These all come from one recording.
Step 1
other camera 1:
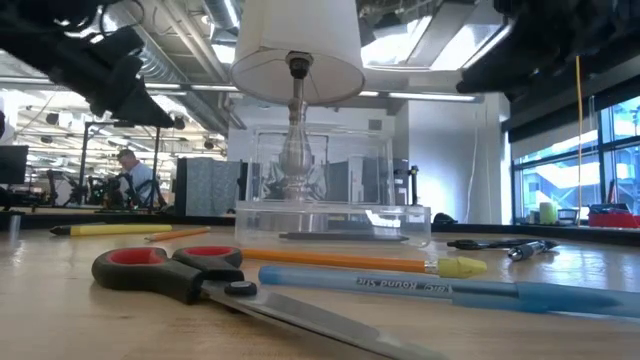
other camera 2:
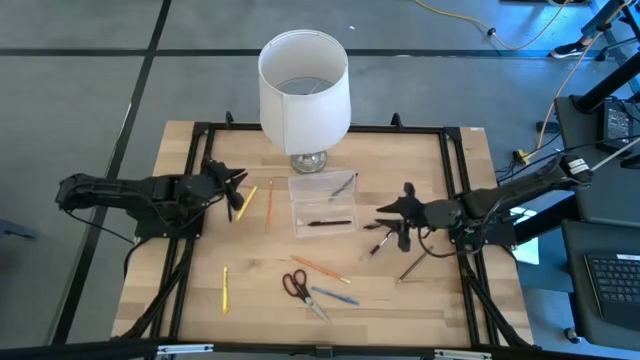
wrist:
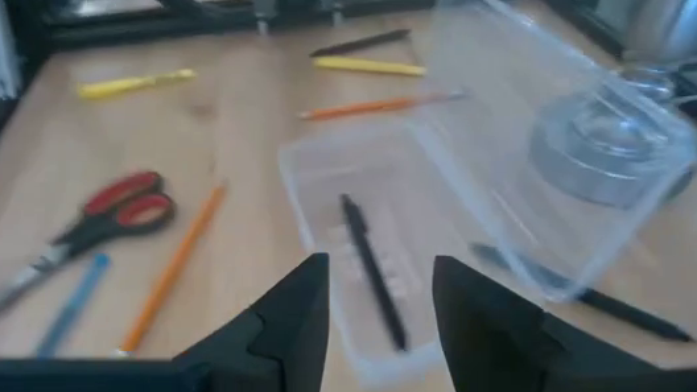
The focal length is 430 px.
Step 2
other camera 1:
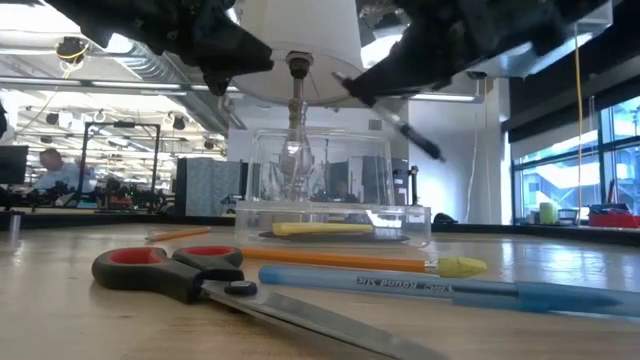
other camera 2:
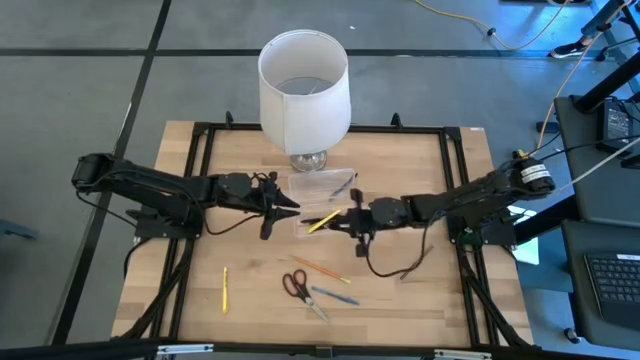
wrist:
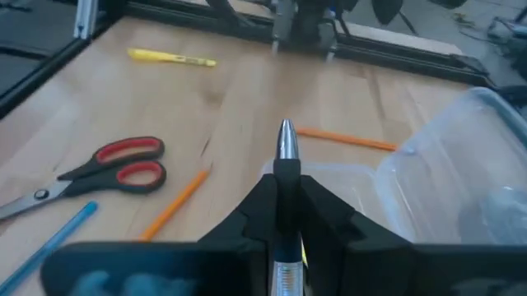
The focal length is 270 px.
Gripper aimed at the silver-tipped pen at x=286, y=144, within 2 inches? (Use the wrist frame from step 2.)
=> Yes
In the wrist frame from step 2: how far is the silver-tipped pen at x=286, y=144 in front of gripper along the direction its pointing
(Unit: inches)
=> 0.3 inches
